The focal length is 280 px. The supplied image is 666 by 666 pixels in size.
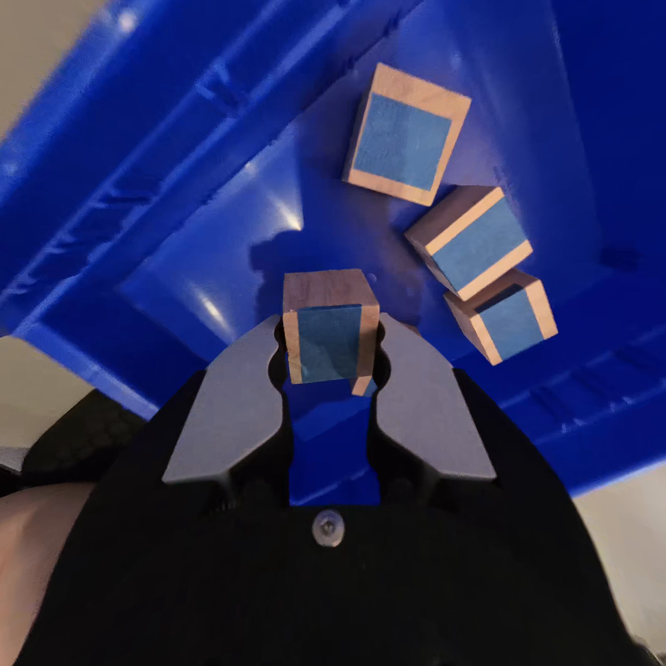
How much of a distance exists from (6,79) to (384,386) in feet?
0.706

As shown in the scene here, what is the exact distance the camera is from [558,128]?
14.4 cm

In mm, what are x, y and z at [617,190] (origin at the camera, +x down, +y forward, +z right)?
(-75, 146, 149)

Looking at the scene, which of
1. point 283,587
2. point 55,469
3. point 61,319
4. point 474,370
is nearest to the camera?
point 283,587

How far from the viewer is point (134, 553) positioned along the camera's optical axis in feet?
0.165

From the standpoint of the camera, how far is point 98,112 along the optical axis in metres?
0.061

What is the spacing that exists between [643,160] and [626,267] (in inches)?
2.60

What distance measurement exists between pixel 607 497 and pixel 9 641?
0.601 meters

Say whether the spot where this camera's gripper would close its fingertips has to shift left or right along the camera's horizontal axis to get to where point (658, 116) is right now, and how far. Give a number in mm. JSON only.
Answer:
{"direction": "right", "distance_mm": 134}

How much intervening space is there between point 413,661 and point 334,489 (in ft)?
0.580

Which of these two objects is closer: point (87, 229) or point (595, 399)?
point (87, 229)

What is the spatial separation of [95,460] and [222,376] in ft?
0.721

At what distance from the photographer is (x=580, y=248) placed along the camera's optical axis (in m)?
0.175

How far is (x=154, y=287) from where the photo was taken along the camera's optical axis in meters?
0.175

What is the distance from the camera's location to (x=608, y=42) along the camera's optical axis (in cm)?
11.3

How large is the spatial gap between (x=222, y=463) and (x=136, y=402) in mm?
126

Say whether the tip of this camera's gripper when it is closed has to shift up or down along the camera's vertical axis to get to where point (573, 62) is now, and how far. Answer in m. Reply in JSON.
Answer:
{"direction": "up", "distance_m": 0.118}

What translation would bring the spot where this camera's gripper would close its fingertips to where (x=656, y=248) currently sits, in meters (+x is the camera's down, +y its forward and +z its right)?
(-0.038, 0.002, 0.172)

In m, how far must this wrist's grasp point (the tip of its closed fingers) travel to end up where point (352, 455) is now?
0.117

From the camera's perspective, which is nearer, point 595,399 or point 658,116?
point 658,116

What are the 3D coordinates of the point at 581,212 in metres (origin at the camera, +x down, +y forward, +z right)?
(-0.071, 0.164, 0.147)

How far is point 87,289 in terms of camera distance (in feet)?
0.468

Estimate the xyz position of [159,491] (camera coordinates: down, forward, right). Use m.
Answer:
(0.034, 0.060, -0.037)

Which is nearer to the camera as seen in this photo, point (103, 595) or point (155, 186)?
point (103, 595)

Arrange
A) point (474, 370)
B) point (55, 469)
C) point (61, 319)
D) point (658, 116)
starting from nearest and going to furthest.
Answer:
point (658, 116), point (61, 319), point (474, 370), point (55, 469)

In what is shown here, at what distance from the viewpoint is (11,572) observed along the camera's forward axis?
18.0 centimetres

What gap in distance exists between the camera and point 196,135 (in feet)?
0.305
